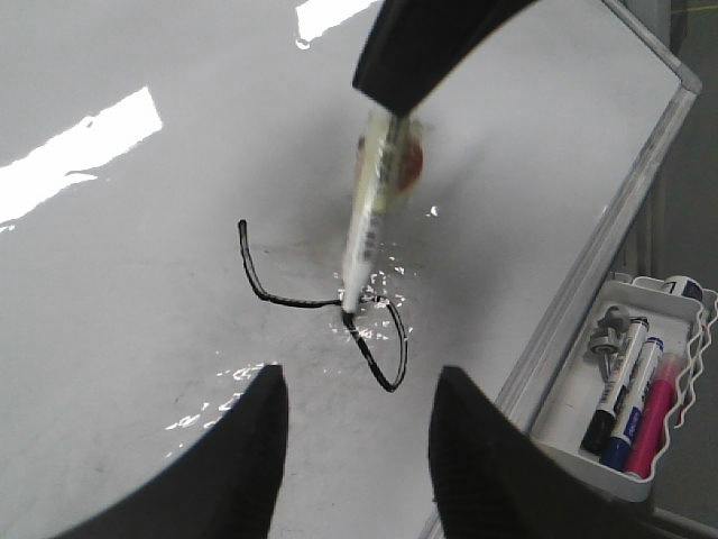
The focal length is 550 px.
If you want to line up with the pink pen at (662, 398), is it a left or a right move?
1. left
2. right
2
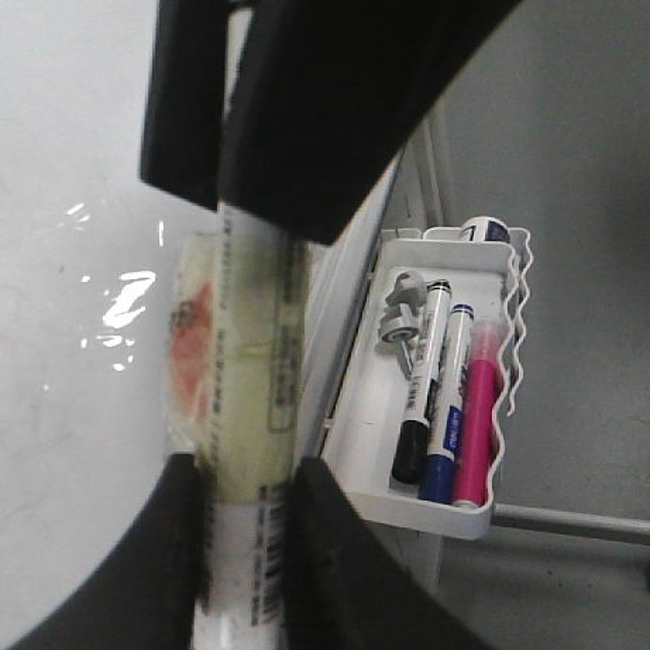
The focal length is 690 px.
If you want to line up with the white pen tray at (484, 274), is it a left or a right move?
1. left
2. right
2
